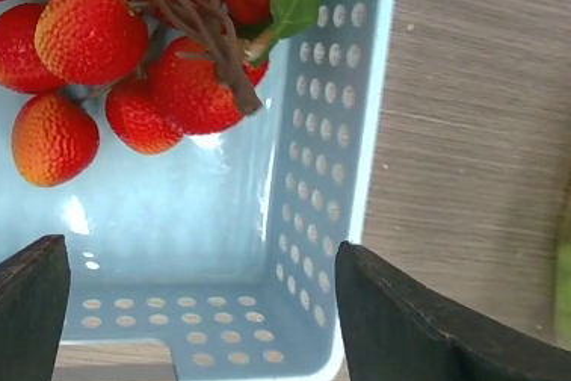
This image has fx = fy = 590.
If the hand keeps moving straight where it points, how far until the fingertips are level with the light blue basket near column 361, row 138?
6.4 cm.
Relative to the gripper, how far over to the left or right is the light blue basket near column 361, row 138?
Right by 5.6 cm.
